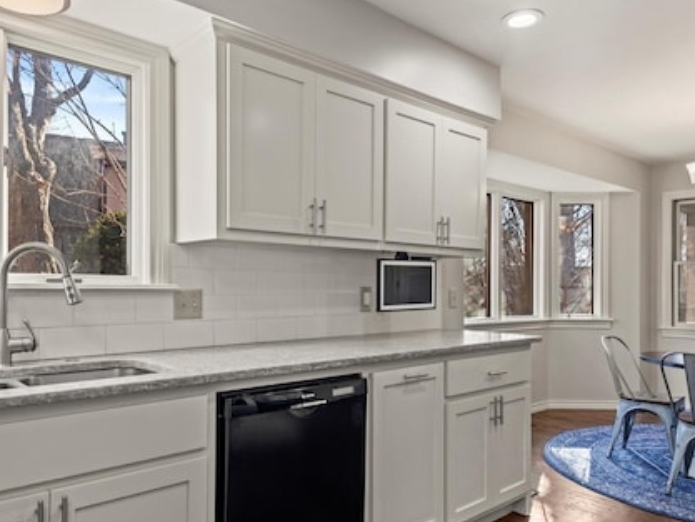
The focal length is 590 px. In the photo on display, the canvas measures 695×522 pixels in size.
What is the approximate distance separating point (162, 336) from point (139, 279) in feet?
0.81

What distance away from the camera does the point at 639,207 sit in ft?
19.1

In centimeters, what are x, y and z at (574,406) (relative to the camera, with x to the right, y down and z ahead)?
(217, 139, 559)

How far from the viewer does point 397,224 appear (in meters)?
2.82

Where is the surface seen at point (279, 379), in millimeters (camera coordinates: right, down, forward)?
(-223, 389, 1927)

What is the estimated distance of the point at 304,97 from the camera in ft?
8.10

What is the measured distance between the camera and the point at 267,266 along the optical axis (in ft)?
8.82

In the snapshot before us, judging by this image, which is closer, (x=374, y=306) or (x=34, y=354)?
(x=34, y=354)

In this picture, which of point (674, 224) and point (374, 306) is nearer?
point (374, 306)

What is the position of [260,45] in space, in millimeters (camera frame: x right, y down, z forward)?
(-335, -830, 2342)

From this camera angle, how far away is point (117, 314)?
2215 mm

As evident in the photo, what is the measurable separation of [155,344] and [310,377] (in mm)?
686

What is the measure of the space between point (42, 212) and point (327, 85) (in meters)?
1.23

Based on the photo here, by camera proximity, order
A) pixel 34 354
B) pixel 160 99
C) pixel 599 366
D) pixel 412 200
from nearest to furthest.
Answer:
pixel 34 354
pixel 160 99
pixel 412 200
pixel 599 366

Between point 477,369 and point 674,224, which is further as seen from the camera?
point 674,224

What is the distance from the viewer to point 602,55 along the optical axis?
3.33 m

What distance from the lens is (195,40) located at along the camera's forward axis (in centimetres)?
232

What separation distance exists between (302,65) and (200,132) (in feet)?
1.73

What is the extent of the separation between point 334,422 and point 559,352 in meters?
4.19

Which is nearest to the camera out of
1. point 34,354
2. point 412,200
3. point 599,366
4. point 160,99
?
point 34,354

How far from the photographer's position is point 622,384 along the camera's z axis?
399 cm

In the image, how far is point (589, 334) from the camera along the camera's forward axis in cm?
570

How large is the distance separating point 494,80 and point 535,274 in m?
2.76
